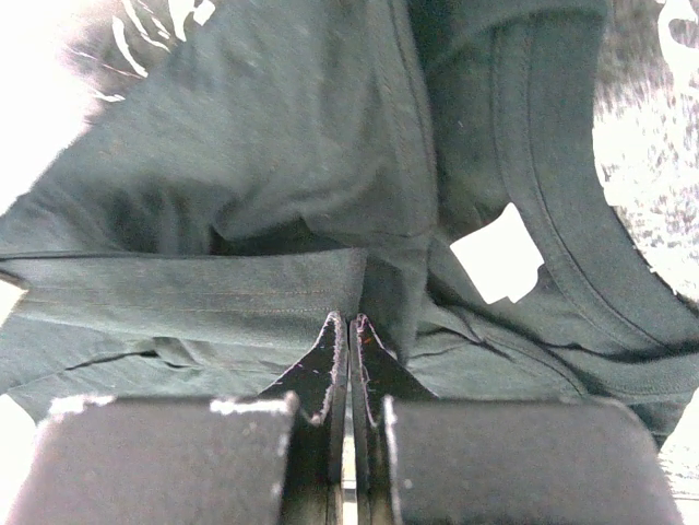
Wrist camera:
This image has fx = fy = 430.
The small white neck label at (x=500, y=257) measures 27 millimeters across.
